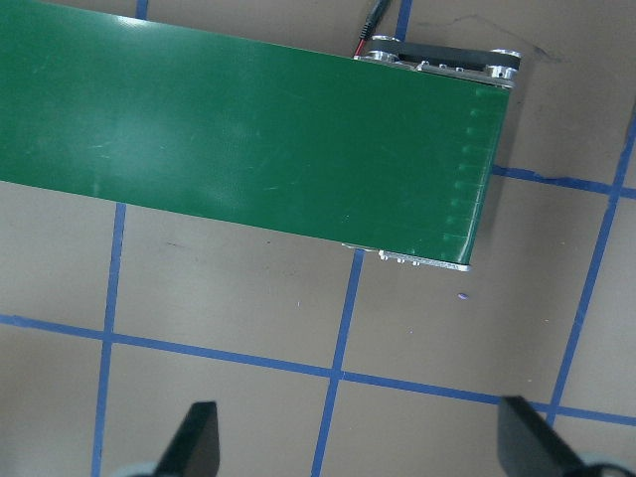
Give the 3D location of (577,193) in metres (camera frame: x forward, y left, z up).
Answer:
(0.451, -0.251, 0.044)

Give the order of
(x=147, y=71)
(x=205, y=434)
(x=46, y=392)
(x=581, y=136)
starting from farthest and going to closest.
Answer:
1. (x=46, y=392)
2. (x=581, y=136)
3. (x=147, y=71)
4. (x=205, y=434)

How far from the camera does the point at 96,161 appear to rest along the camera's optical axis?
382 mm

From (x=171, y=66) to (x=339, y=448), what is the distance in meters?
0.417

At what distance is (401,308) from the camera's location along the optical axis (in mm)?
474

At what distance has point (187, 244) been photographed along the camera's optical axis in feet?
1.526

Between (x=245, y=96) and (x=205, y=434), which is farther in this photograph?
(x=245, y=96)

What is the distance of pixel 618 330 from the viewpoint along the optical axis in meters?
0.475

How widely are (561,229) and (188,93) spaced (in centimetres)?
37.4

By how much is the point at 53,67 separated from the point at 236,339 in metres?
0.298

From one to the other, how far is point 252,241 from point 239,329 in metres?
0.094

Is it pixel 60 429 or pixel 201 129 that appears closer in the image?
pixel 201 129

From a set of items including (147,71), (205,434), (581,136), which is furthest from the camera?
(581,136)

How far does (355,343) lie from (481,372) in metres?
0.137

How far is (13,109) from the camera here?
1.232 feet

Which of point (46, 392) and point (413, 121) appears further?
point (46, 392)

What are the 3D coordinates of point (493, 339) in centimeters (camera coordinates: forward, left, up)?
(47.8, -17.8, -10.6)

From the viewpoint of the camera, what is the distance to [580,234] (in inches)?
18.02

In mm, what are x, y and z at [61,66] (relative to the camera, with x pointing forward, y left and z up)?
(370, 211, 139)

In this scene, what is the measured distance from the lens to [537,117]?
0.439 metres

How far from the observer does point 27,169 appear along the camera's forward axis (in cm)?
38.3

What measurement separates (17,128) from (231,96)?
0.589 feet

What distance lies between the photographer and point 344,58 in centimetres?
36.6
